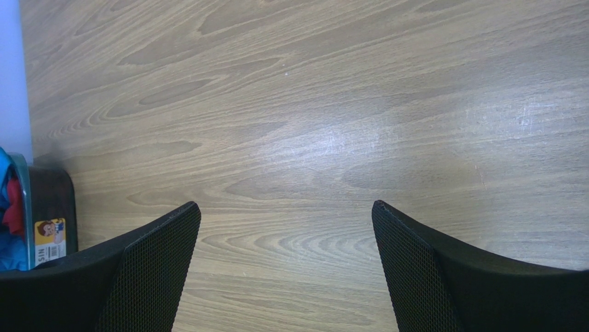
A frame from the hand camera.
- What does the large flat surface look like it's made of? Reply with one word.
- Wood
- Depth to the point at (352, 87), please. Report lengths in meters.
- The estimated depth of the point at (352, 87) from the camera is 0.297 m.
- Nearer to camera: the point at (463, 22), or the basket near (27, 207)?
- Looking at the point at (463, 22) and the basket near (27, 207), the camera sits closer to the point at (463, 22).
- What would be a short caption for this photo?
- Gripper above a mostly bare surface
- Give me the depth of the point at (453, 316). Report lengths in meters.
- The camera sees the point at (453, 316) at a depth of 0.073 m.
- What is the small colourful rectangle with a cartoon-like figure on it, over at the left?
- A label or sticker
